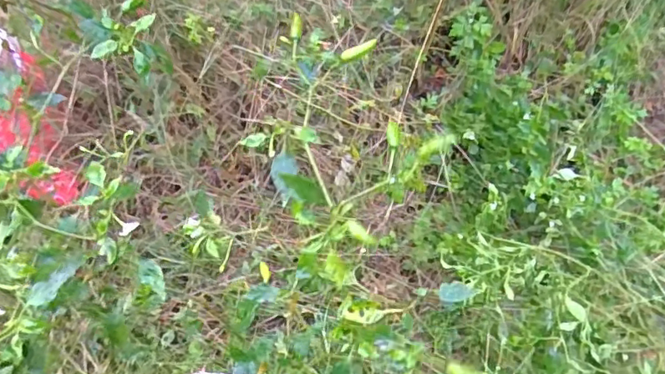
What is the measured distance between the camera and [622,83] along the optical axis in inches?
47.57

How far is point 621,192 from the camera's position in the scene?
120.0 centimetres

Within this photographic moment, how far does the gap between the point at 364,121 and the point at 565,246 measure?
50.0 cm

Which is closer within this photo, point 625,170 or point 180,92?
point 180,92

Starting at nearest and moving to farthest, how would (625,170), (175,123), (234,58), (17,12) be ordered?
(17,12)
(175,123)
(234,58)
(625,170)

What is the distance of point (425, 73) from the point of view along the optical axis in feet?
4.277

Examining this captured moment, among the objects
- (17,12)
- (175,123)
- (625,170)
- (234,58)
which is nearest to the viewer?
(17,12)

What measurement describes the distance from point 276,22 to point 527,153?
0.650 m

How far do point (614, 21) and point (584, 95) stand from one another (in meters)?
0.169

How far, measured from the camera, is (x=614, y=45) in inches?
46.37

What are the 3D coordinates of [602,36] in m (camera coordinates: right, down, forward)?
(0.594, -0.332, 1.171)

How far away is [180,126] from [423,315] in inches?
24.89

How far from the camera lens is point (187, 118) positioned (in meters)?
1.058

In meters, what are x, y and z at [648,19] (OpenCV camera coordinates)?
(0.689, -0.365, 1.161)

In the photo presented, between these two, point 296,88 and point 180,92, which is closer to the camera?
point 180,92

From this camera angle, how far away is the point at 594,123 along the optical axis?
124.3 cm

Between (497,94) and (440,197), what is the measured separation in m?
0.250

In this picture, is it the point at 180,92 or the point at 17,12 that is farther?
the point at 180,92

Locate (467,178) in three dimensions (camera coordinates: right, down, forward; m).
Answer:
(0.308, -0.020, 1.215)

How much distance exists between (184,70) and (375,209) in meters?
0.494

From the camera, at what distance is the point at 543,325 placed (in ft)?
2.712

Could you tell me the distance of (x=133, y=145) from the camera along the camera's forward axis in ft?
3.376

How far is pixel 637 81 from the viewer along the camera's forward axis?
121.2 cm
